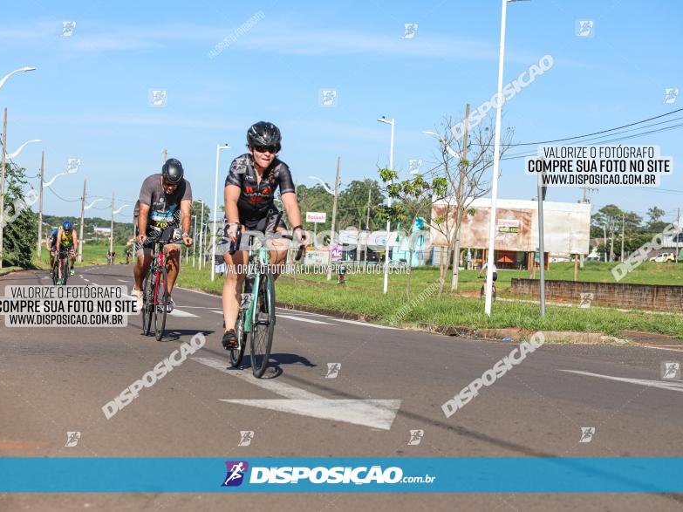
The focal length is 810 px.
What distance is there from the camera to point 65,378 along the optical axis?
6576 mm

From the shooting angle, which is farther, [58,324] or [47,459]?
[58,324]

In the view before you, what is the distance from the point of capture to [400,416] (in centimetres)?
524

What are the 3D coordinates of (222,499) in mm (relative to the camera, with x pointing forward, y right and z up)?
(3541, -522, -1071)

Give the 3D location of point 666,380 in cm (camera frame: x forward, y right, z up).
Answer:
(798, 320, -123)

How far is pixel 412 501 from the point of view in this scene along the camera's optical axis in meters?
3.59

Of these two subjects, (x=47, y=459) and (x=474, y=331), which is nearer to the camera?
(x=47, y=459)

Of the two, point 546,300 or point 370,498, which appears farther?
point 546,300

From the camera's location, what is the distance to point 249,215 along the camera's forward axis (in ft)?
24.0

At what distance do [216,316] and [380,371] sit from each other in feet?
25.4

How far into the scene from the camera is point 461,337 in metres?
14.6

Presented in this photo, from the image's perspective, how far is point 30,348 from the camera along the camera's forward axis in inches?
335

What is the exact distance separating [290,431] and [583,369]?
4985 millimetres

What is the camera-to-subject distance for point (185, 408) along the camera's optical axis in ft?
17.5

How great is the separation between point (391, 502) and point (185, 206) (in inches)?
275

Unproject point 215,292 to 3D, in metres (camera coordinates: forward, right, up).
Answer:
(30.25, -4.76, -1.38)

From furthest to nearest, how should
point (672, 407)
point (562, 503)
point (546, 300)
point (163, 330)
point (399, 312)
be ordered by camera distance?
point (546, 300), point (399, 312), point (163, 330), point (672, 407), point (562, 503)

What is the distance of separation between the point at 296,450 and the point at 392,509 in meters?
0.95

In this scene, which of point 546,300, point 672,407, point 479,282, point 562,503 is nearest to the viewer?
point 562,503

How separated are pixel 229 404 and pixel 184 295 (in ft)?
67.9

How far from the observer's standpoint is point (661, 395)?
6733 millimetres

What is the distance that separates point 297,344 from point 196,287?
2444cm

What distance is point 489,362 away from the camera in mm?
8911
